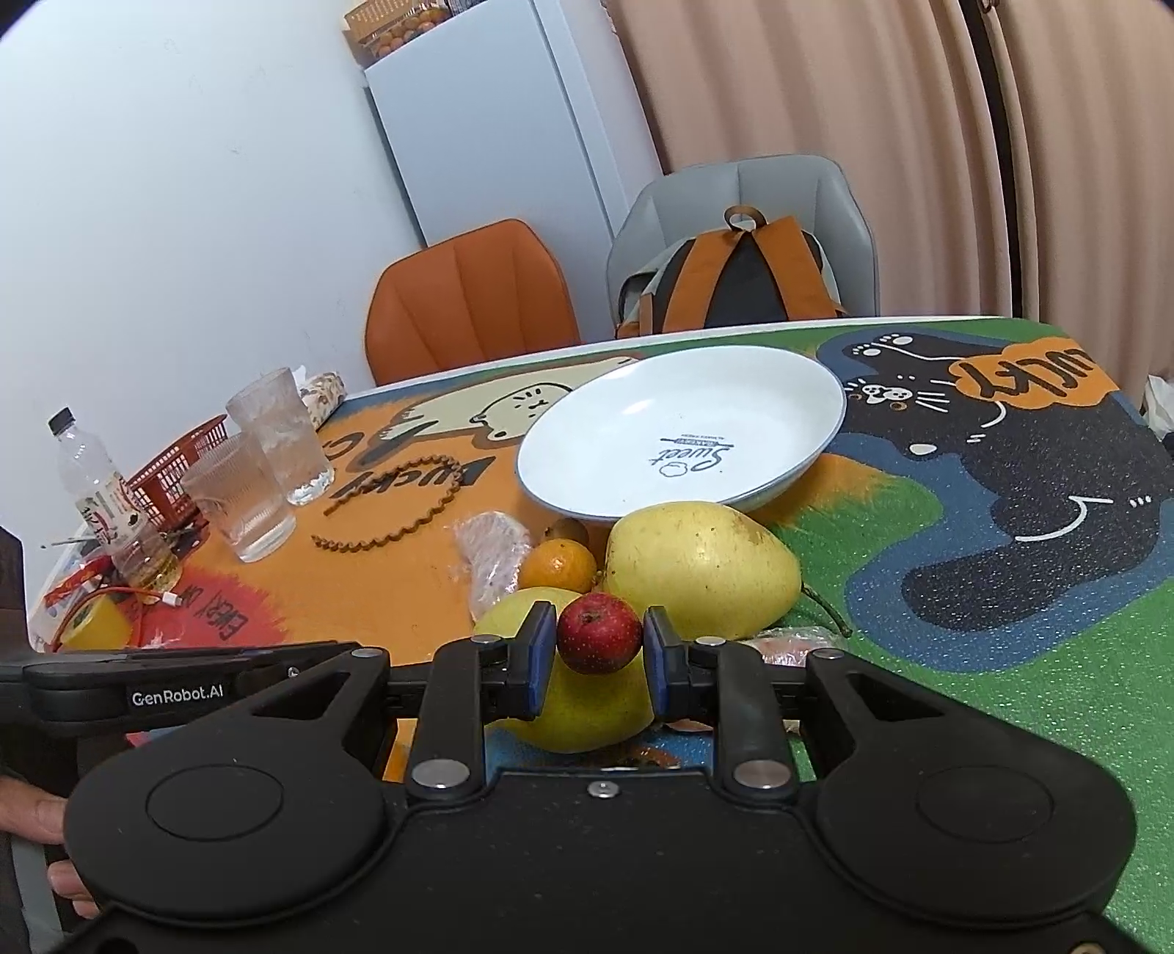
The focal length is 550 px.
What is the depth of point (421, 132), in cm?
106.1
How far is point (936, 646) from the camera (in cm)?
18.8
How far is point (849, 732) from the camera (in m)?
0.064
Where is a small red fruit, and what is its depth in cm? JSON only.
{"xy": [599, 632], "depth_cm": 12.9}
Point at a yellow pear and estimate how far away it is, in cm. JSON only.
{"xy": [573, 696], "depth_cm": 17.3}
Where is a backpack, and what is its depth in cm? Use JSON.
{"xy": [734, 279], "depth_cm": 75.2}
